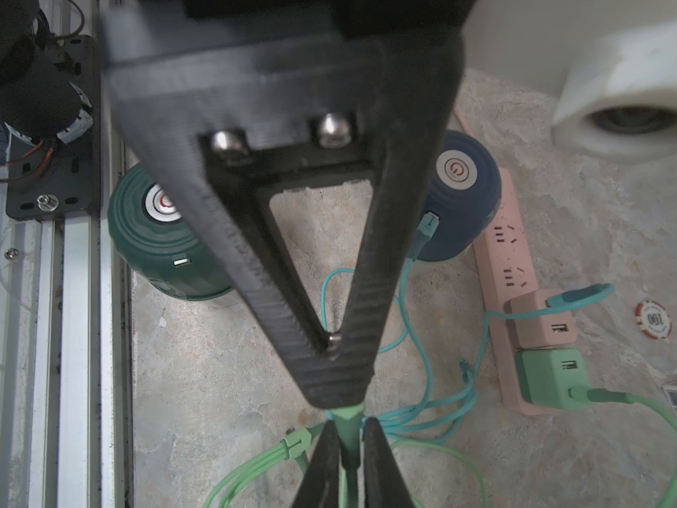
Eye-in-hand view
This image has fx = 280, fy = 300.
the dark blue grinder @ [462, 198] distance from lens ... 194 mm
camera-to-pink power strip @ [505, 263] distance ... 276 mm
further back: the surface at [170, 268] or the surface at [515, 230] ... the surface at [515, 230]
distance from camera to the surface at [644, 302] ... 306 mm
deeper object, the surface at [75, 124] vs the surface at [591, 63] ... the surface at [75, 124]
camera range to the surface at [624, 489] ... 245 mm
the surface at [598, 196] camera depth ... 349 mm
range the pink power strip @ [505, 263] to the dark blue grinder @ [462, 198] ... 123 mm
